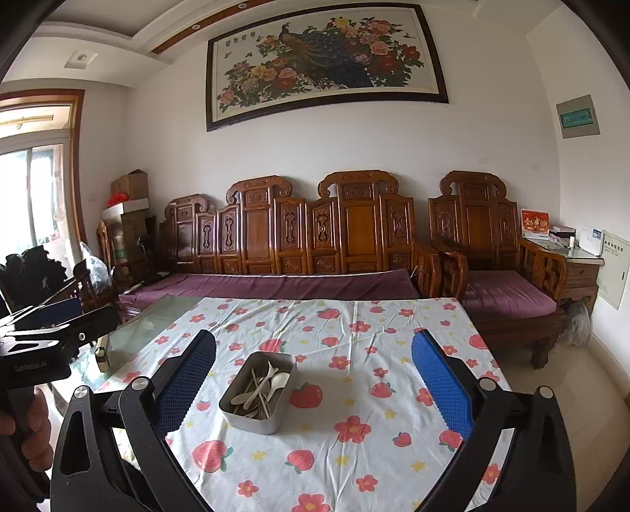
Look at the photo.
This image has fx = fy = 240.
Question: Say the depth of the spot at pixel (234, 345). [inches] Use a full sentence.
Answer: Relative to the camera, the spot at pixel (234, 345) sits at a depth of 27.4 inches.

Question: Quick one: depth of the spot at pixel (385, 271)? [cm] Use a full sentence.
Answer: Seen from the camera, the spot at pixel (385, 271) lies at a depth of 148.6 centimeters.

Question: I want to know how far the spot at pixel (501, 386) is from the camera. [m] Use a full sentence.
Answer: In camera coordinates, the spot at pixel (501, 386) has a depth of 0.383 meters.

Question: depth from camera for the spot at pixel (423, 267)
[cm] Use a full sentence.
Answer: The spot at pixel (423, 267) sits 111.6 centimeters from the camera.

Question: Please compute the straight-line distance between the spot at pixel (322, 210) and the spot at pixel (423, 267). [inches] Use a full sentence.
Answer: The vector from the spot at pixel (322, 210) to the spot at pixel (423, 267) has a length of 29.7 inches.

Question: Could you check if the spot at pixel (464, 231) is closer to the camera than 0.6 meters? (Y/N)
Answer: N

